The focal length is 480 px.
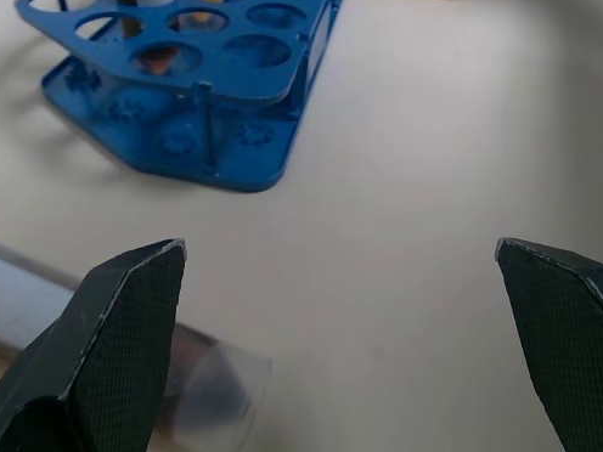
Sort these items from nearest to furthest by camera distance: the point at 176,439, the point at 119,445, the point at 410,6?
the point at 119,445
the point at 176,439
the point at 410,6

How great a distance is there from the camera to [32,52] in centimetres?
26.4

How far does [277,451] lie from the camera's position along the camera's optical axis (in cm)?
13.3

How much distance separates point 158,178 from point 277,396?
0.360ft

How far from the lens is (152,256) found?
0.283ft

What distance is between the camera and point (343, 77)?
10.93 inches

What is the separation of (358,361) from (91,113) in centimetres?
16.6

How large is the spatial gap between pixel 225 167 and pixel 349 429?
0.117m

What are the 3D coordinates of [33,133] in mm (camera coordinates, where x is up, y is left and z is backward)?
(43, 124, -219)

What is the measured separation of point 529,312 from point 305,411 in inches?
3.00

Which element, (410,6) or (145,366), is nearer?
(145,366)

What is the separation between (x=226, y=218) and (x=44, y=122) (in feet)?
0.354

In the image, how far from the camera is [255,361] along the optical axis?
0.150 m

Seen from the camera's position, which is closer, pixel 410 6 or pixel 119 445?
pixel 119 445

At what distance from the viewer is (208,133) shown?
0.188 metres

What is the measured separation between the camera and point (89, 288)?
0.235 ft

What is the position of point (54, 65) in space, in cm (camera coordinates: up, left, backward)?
(8.8, 13.5, -25.7)

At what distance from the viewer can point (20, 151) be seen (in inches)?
8.25

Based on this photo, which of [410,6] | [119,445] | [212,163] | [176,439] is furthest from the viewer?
[410,6]

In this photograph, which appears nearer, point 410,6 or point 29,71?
point 29,71

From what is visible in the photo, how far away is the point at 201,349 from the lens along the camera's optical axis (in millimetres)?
134

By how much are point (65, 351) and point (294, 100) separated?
0.186 m

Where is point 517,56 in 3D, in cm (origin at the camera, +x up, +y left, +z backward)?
(11.4, -14.4, -31.7)
